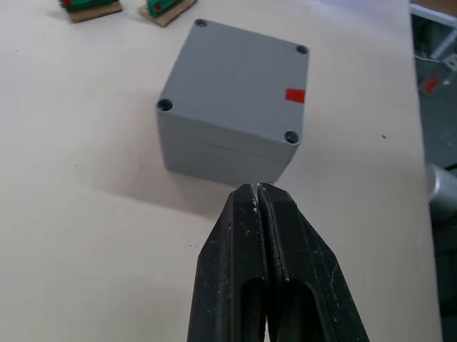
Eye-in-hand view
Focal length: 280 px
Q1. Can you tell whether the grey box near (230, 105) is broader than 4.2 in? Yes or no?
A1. No.

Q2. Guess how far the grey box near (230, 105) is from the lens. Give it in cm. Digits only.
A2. 14

